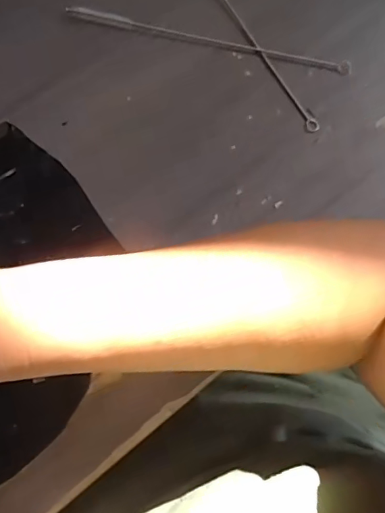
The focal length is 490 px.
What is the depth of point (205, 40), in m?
0.401
